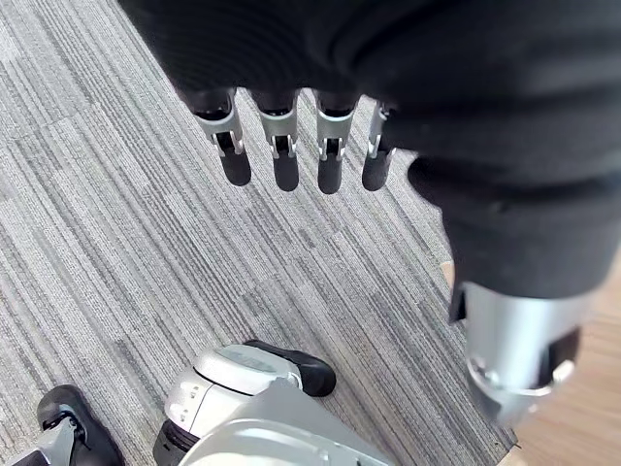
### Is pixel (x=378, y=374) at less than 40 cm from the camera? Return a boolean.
false

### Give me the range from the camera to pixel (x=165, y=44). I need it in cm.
7.1

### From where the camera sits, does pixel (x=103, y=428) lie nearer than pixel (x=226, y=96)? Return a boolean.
false

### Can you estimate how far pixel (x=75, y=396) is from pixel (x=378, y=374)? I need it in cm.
52.9

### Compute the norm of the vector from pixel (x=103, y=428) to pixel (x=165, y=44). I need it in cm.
63.3

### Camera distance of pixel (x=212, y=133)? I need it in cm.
12.9

